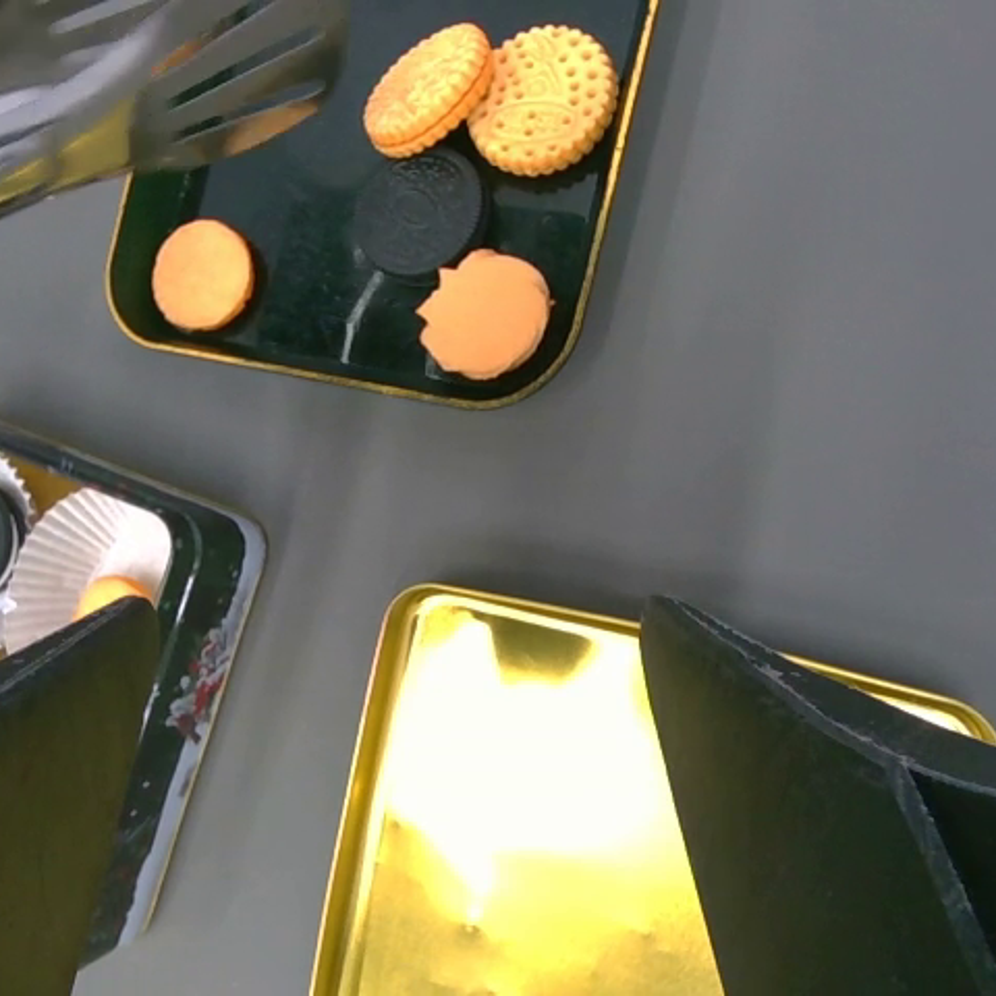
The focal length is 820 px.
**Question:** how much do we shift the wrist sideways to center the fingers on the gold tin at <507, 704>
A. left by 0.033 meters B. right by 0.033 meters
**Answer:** B

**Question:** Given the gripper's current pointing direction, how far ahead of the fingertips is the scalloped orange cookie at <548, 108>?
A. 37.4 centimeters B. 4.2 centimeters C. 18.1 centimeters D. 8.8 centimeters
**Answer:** C

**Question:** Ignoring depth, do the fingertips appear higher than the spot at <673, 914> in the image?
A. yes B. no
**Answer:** A

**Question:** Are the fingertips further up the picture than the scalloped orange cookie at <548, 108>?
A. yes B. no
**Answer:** B

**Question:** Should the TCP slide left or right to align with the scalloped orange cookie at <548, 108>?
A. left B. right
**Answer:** B

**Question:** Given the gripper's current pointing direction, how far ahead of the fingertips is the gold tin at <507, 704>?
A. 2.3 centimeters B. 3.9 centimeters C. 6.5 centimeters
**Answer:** B

